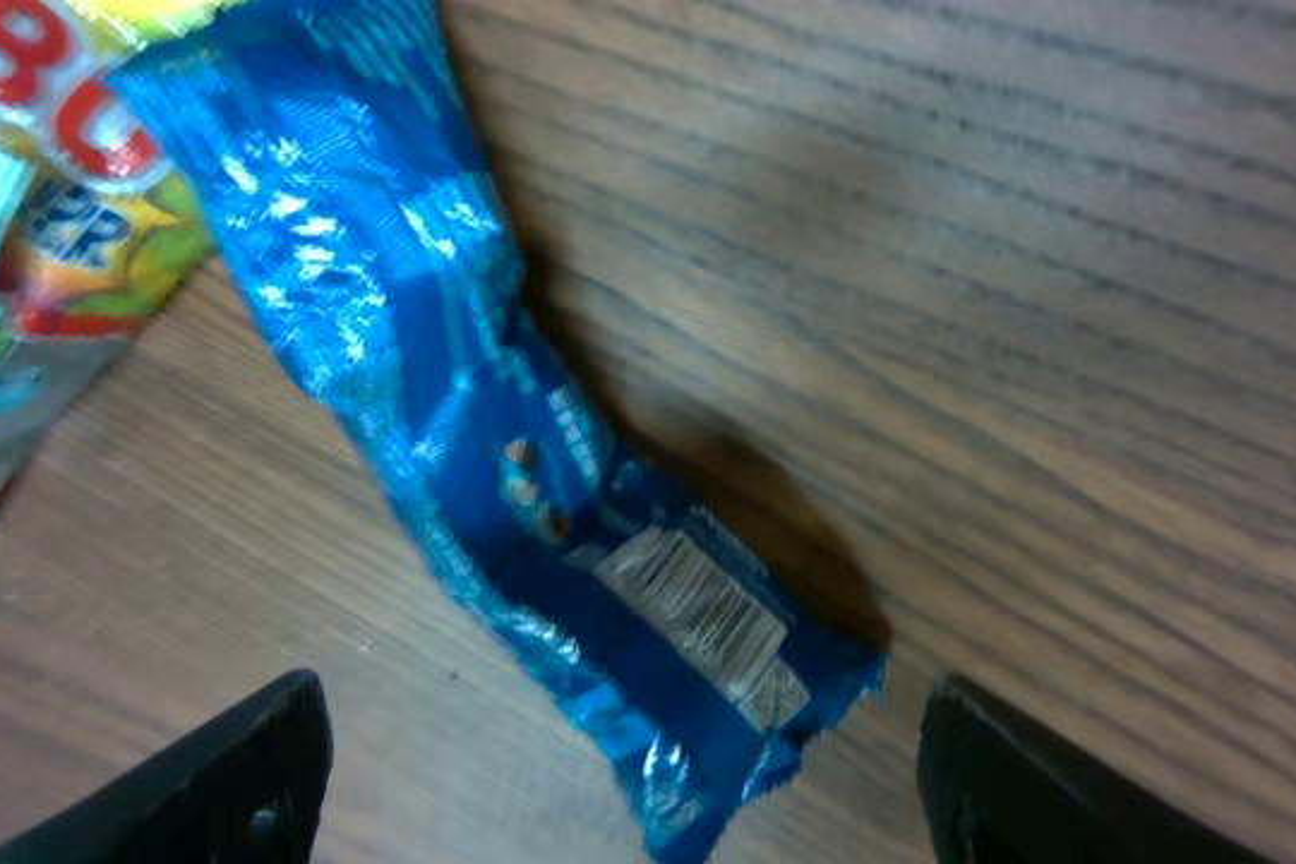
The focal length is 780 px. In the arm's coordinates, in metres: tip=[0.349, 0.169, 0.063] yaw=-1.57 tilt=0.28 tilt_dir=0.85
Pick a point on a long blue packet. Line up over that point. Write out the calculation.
Long blue packet: pixel (298, 99)
Going straight down, the gripper lands at: (674, 563)
Gap right in the picture ≈ -0.063 m
Gap up in the picture ≈ 0.078 m
Picture right, in the arm's axes = (cos(yaw), sin(yaw)) = (cos(-1.57), sin(-1.57)) = (0.001, -1.000)
Picture up, in the arm's axes = (-sin(yaw), cos(yaw)) = (1.000, 0.001)
Move = gap right * picture right + gap up * picture up = -0.063 * (0.001, -1.000) + 0.078 * (1.000, 0.001) = (0.078, 0.063) m
New position = tip + move = (0.349, 0.169) + (0.078, 0.063) = (0.427, 0.232) m
Length of the move = sqrt(0.078^2 + 0.063^2) = 0.100 m
Lined up before the move (within 0.02 m)? 0.100 >= 0.02, so no
